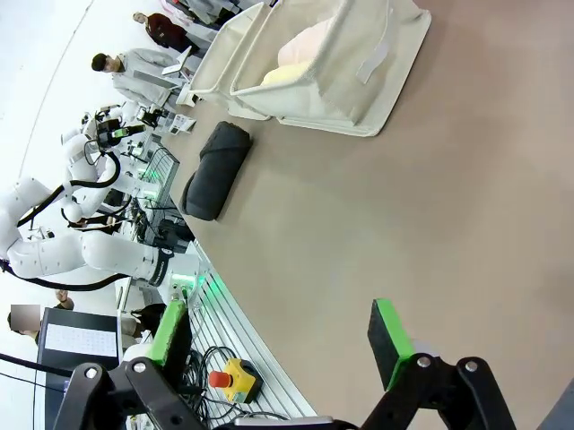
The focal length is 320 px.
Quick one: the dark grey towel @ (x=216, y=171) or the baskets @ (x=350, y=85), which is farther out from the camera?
The dark grey towel
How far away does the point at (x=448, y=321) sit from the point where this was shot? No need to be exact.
25cm
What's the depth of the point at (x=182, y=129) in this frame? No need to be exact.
206cm
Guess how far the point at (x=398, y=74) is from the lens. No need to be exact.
37cm
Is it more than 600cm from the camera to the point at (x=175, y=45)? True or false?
False
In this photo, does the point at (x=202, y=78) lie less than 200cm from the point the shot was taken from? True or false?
True
